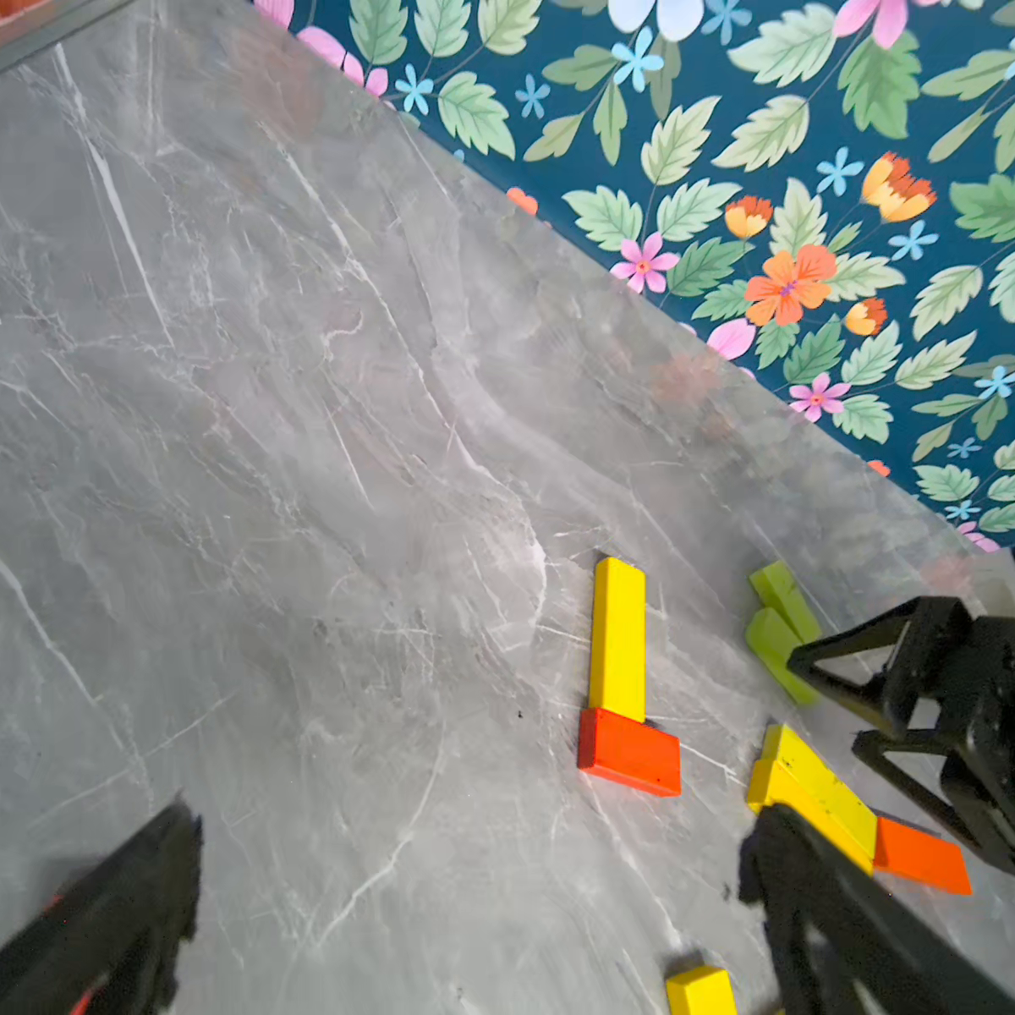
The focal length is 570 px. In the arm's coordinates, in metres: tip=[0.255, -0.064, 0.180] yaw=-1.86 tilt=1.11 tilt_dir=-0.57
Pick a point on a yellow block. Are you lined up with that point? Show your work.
Yellow block: pixel (618, 579)
Going straight down, the gripper lands at: (275, 869)
Gap right in the picture ≈ 0.171 m
Gap up in the picture ≈ 0.144 m
Picture right, in the arm's axes = (cos(yaw), sin(yaw)) = (cos(-1.86), sin(-1.86)) = (-0.285, -0.958)
Picture up, in the arm's axes = (-sin(yaw), cos(yaw)) = (0.958, -0.285)
Move = gap right · picture right + gap up · picture up = 0.171 · (-0.285, -0.958) + 0.144 · (0.958, -0.285) = (0.089, -0.205) m
Goal = tip + move = (0.255, -0.064) + (0.089, -0.205) = (0.344, -0.269) m
Length of the move = √(0.089² + (-0.205)²) = 0.223 m
Lined up (within 0.02 m)? 0.223 ≥ 0.02, so no
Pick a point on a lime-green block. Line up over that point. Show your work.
Lime-green block: pixel (770, 636)
Going straight down, the gripper lands at: (275, 869)
Gap right in the picture ≈ 0.306 m
Gap up in the picture ≈ 0.134 m
Picture right, in the arm's axes = (cos(yaw), sin(yaw)) = (cos(-1.86), sin(-1.86)) = (-0.285, -0.958)
Picture up, in the arm's axes = (-sin(yaw), cos(yaw)) = (0.958, -0.285)
Move = gap right · picture right + gap up · picture up = 0.306 · (-0.285, -0.958) + 0.134 · (0.958, -0.285) = (0.041, -0.331) m
Goal = tip + move = (0.255, -0.064) + (0.041, -0.331) = (0.296, -0.395) m
Length of the move = √(0.041² + (-0.331)²) = 0.334 m
Lined up already (within 0.02 m)? 0.334 ≥ 0.02, so no
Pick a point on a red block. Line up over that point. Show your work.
Red block: pixel (629, 752)
Going straight down, the gripper lands at: (275, 869)
Gap right in the picture ≈ 0.167 m
Gap up in the picture ≈ 0.051 m
Picture right, in the arm's axes = (cos(yaw), sin(yaw)) = (cos(-1.86), sin(-1.86)) = (-0.285, -0.958)
Picture up, in the arm's axes = (-sin(yaw), cos(yaw)) = (0.958, -0.285)
Move = gap right · picture right + gap up · picture up = 0.167 · (-0.285, -0.958) + 0.051 · (0.958, -0.285) = (0.001, -0.175) m
Goal = tip + move = (0.255, -0.064) + (0.001, -0.175) = (0.256, -0.239) m
Length of the move = √(0.001² + (-0.175)²) = 0.175 m
Lined up already (within 0.02 m)? 0.175 ≥ 0.02, so no
